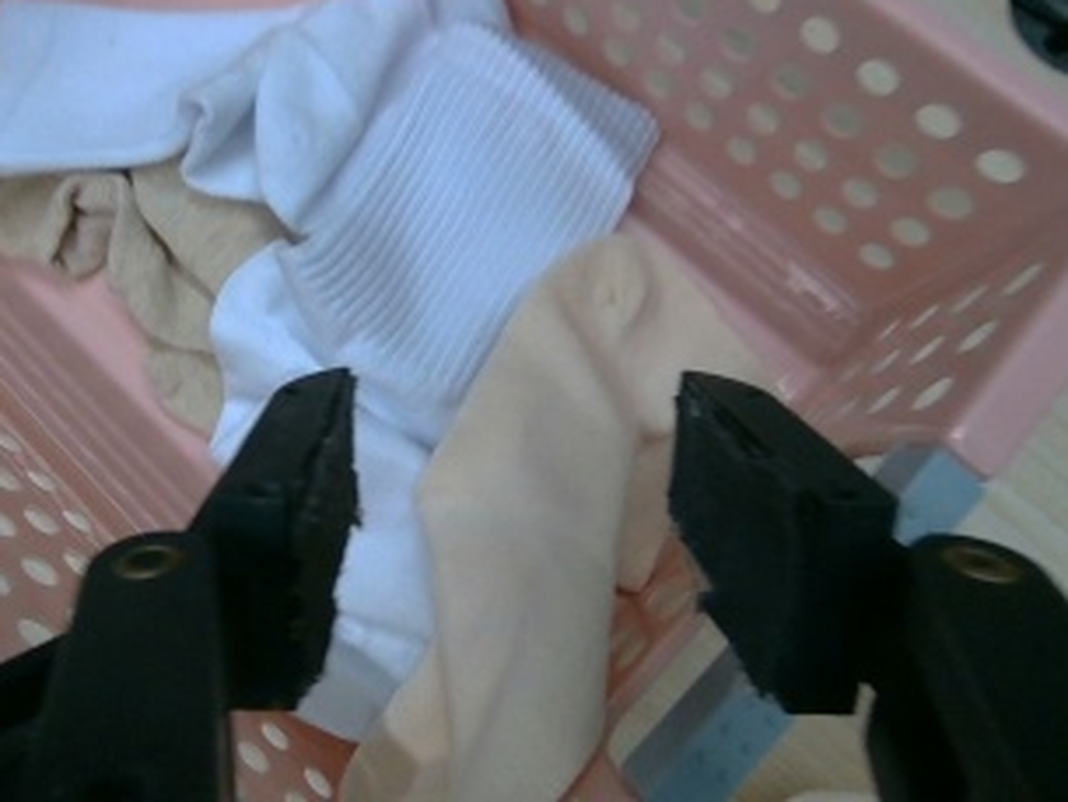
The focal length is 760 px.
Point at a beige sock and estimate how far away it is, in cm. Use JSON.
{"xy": [548, 471], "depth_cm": 17.2}
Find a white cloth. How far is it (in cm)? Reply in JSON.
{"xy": [481, 180], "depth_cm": 20.8}
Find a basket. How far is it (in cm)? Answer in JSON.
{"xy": [915, 225], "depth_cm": 18.0}
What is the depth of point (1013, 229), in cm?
15.9
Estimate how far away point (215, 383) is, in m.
0.21
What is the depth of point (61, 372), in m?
0.23
